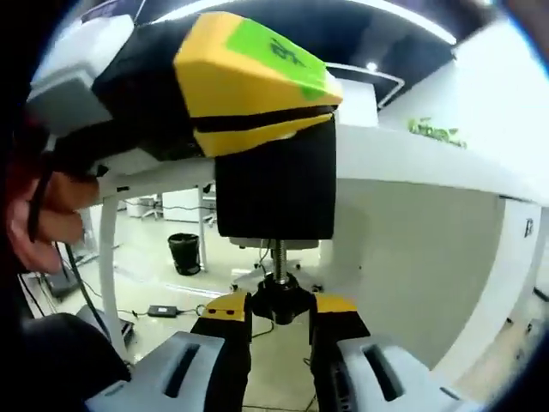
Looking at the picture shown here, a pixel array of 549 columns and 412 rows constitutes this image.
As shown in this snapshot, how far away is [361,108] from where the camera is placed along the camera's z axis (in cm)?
261.5

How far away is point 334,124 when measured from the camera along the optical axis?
63 millimetres

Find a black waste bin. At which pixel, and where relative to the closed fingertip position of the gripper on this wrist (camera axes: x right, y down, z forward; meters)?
[184,253], offset (-0.765, 0.299, 1.063)

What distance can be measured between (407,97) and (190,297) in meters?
4.342

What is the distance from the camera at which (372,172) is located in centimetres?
7.0

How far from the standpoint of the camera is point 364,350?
4.6 centimetres

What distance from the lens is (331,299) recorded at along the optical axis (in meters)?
0.087

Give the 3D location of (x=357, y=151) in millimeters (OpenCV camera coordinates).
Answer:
(30, -23, 68)

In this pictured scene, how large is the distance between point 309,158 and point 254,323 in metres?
0.946

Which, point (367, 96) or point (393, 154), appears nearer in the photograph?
point (393, 154)

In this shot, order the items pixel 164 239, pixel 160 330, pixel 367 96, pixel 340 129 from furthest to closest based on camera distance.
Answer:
pixel 367 96, pixel 164 239, pixel 160 330, pixel 340 129

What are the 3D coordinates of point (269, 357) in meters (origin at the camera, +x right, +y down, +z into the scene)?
(-0.057, 0.628, 0.559)

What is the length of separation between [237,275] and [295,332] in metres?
0.724

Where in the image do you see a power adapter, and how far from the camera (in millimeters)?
(160, 310), 746 millimeters

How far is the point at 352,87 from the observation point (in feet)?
8.462

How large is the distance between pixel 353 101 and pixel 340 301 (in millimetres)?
3380

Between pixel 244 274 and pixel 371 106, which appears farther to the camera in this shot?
pixel 371 106

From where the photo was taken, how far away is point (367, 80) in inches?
101.28

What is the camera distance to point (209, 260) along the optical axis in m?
1.511
